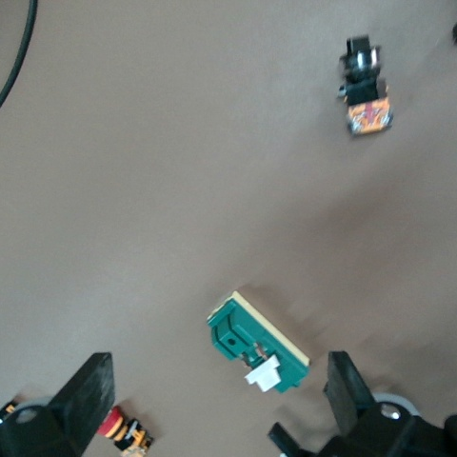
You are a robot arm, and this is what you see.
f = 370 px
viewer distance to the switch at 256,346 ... 15.3 inches
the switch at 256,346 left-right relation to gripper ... right
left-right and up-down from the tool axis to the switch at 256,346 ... 1.0 inches to the right, 3.5 inches down
